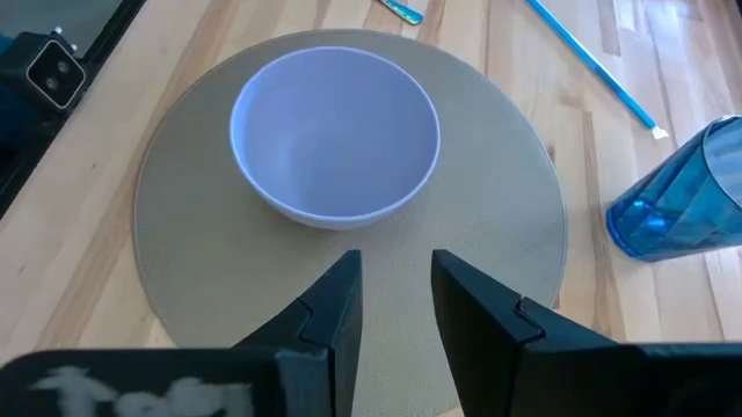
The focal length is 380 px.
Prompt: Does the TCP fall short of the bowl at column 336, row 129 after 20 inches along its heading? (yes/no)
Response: No.

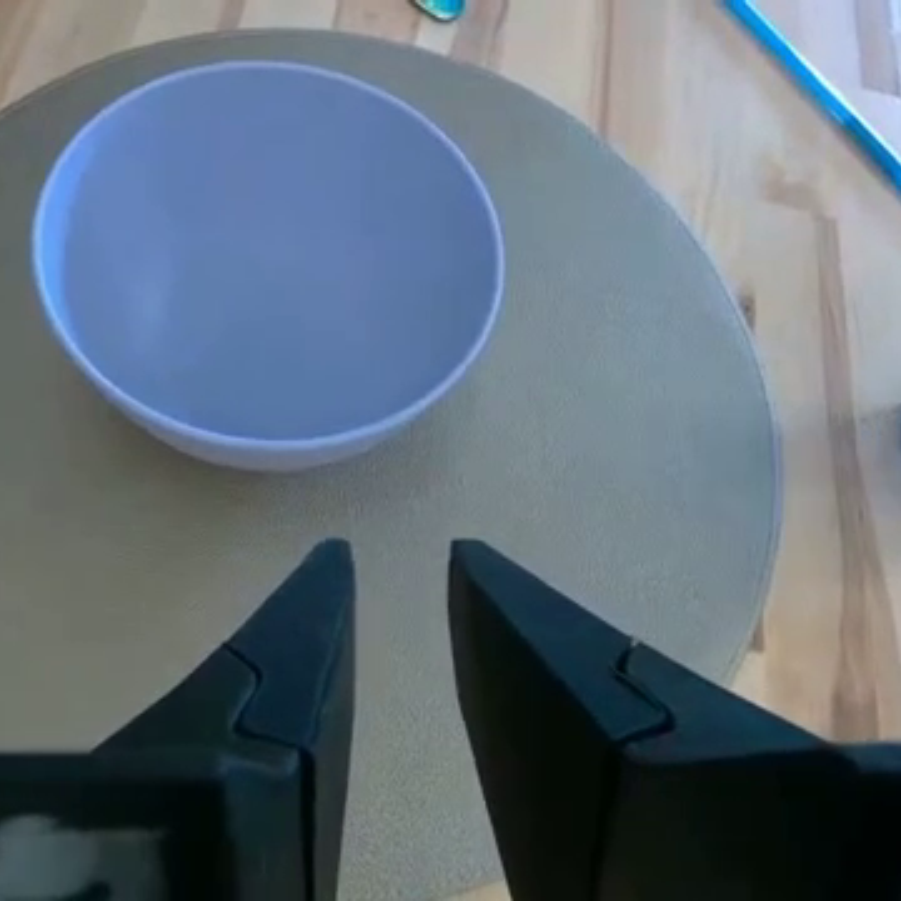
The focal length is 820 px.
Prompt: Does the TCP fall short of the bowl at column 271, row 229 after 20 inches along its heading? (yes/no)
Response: No.

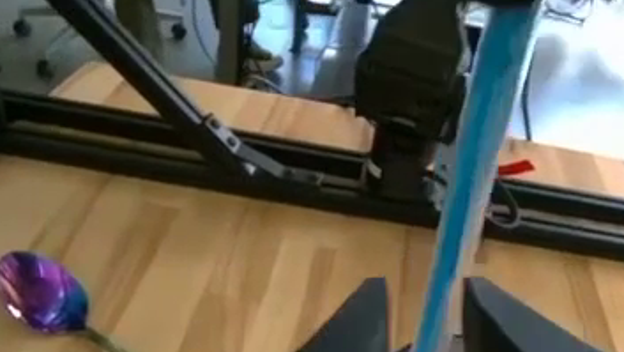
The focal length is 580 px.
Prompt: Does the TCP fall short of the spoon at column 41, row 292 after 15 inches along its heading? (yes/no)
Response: No.

